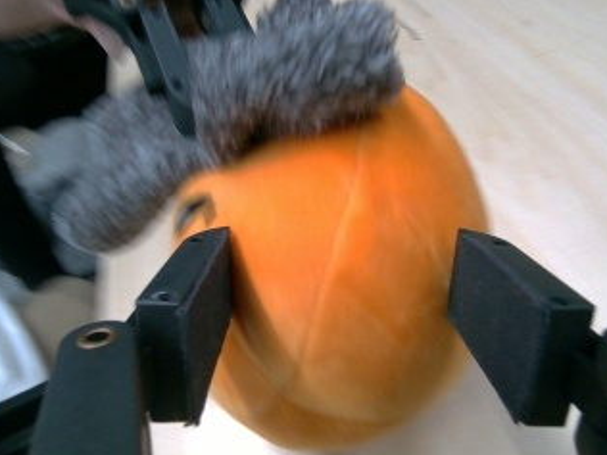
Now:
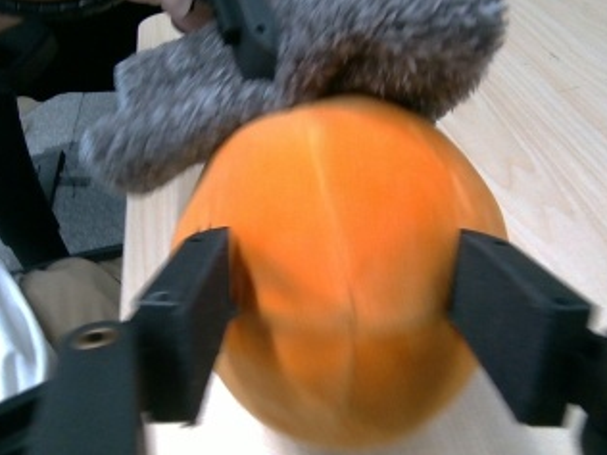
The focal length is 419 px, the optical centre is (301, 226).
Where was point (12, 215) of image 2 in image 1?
[9, 244]
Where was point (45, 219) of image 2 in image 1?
[42, 245]
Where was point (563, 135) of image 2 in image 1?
[540, 100]
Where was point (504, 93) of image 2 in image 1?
[477, 66]
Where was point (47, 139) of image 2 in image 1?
[53, 171]
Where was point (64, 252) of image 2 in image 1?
[66, 276]
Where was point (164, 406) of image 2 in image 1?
on the gripper
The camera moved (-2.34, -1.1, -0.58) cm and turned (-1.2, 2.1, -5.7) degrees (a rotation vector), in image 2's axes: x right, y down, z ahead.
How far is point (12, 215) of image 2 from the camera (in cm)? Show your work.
In image 1: (9, 244)
Lens distortion: small
Corrected for the turn = (9, 244) rotated by (1.2, -2.1, 5.7) degrees = (-14, 205)
Shift in x = -14 − 12 = -26 px
Pixels from centre = -14 − 301 = -315 px
Depth = (focal length × move right − pixels from centre × move ahead) ÷ shift = (419 × (-2.34) − (-315) × (-0.58)) ÷ (-26) = (-980.46 − 182.7) ÷ (-26) = -1163.16 ÷ (-26) = 44.7 cm
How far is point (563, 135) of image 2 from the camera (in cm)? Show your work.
In image 1: (540, 100)
Lens distortion: small
Corrected for the turn = (540, 100) rotated by (1.2, -2.1, 5.7) degrees = (533, 116)
Shift in x = 533 − 563 = -30 px
Pixels from centre = 533 − 301 = 232 px
Depth = (focal length × move right − pixels from centre × move ahead) ÷ shift = (419 × (-2.34) − 232 × (-0.58)) ÷ (-30) = (-980.46 − (-134.56)) ÷ (-30) = -845.9 ÷ (-30) = 28.2 cm
